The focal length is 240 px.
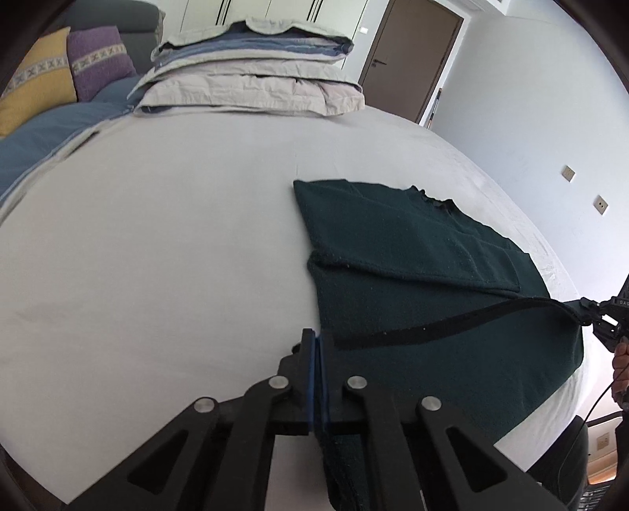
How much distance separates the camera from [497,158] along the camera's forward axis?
1324mm

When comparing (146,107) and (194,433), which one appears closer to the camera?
(194,433)

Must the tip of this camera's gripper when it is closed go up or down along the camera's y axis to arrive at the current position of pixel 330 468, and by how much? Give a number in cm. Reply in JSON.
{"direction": "down", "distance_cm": 7.9}

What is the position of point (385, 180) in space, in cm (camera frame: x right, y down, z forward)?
(13.0, -16.6, 40.1)

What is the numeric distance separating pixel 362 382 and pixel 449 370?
13.5 cm

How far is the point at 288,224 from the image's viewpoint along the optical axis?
25.0cm

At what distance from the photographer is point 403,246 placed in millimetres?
247

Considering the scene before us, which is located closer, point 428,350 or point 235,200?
point 428,350

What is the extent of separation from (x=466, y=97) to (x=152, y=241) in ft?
8.853

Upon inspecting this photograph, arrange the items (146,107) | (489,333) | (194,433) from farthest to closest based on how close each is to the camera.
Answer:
(146,107), (489,333), (194,433)

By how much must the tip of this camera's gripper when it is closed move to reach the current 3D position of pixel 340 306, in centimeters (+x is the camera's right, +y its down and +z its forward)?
(2.1, -0.8, 5.4)

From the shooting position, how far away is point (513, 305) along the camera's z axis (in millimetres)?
243

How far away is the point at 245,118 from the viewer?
1.591ft

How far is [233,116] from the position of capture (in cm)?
48.1

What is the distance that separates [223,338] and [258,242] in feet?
0.331

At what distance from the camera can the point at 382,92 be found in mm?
2056

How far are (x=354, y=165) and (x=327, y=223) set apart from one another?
227 millimetres

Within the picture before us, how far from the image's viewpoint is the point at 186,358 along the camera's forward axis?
0.452 ft

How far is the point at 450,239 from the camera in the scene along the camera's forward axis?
285 mm

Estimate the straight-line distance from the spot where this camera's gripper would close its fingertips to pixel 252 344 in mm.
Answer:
53

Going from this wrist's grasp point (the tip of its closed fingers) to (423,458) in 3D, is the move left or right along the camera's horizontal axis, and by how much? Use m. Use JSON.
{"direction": "right", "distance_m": 0.033}

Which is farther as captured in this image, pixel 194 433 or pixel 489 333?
pixel 489 333

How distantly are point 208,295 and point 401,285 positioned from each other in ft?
0.547

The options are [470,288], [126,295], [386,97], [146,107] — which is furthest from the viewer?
[386,97]

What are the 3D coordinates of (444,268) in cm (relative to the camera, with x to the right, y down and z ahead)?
(14.4, -0.4, 23.9)

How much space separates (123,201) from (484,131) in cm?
234.7

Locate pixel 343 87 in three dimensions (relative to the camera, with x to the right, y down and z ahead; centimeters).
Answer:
(8.3, -53.4, 54.6)
